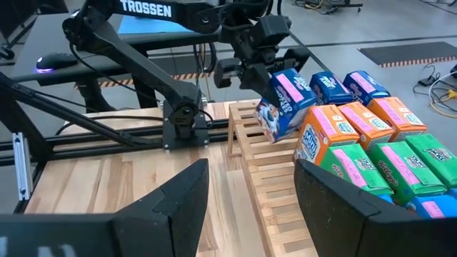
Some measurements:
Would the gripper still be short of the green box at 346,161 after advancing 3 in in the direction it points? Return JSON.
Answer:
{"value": true}
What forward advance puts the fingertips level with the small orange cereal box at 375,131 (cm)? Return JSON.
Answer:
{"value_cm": 19.1}
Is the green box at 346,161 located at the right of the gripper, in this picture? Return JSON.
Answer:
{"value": true}
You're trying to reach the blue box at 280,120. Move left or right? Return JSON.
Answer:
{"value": "right"}
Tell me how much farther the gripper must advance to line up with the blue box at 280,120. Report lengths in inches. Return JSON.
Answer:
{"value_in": 10.8}
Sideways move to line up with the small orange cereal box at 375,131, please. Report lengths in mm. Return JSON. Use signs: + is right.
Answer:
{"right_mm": 181}
